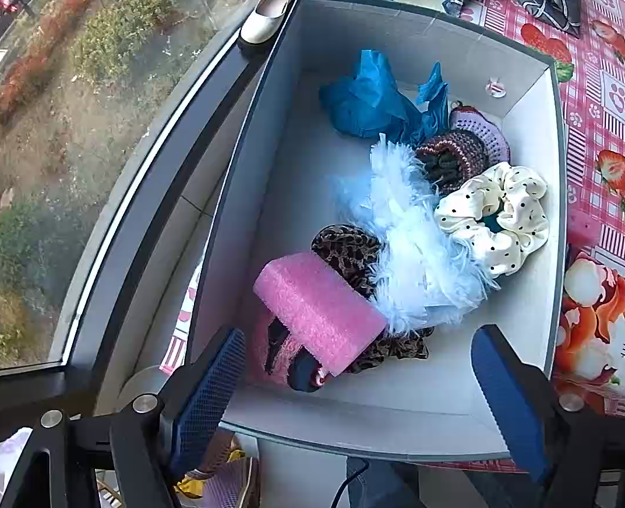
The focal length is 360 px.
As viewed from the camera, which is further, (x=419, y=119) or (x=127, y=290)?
(x=127, y=290)

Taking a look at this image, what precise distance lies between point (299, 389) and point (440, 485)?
0.749m

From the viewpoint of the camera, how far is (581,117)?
0.292m

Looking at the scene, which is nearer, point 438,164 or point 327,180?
point 438,164

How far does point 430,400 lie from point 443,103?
0.753 ft

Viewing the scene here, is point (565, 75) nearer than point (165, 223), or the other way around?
point (565, 75)

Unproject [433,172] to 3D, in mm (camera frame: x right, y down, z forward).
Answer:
(85, -58, 238)

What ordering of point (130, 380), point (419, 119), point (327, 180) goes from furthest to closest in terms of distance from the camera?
point (130, 380) > point (327, 180) > point (419, 119)

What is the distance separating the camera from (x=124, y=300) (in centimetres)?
66.7

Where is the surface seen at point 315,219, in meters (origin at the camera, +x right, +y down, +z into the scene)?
(0.003, -0.026, 0.278)

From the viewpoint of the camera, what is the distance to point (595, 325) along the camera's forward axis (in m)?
0.198

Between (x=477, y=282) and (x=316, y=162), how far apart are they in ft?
0.524

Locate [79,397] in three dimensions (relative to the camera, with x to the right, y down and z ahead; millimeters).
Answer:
(-507, 305, 603)

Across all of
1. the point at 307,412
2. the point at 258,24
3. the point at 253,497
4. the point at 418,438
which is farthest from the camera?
the point at 258,24

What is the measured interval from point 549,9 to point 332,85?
0.332 m

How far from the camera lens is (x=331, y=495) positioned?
0.731m

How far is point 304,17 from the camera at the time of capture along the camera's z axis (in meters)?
0.227

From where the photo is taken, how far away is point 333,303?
0.191 metres

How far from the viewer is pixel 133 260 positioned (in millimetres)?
655

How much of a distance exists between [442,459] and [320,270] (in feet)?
0.427

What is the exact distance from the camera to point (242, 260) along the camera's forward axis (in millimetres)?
253

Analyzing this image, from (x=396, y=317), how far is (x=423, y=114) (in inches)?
6.11

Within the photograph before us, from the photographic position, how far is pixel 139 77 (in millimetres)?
860
